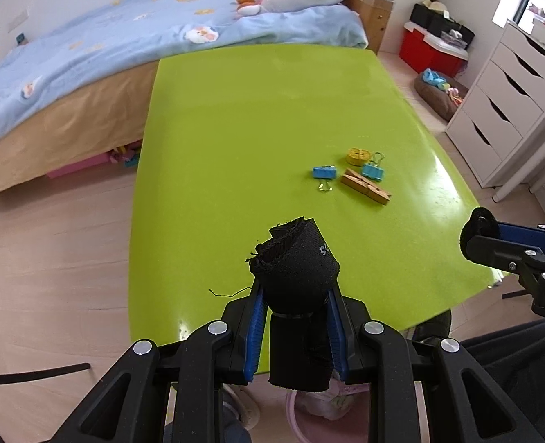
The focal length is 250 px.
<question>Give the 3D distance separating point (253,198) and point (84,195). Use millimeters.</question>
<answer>794 mm</answer>
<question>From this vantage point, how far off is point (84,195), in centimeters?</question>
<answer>70.7 cm</answer>
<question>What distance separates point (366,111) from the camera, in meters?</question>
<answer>0.354 m</answer>
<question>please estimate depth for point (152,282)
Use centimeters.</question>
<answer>21.7 cm</answer>
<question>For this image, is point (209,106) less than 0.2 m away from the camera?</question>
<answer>no</answer>
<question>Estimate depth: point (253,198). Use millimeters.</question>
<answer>262 mm</answer>
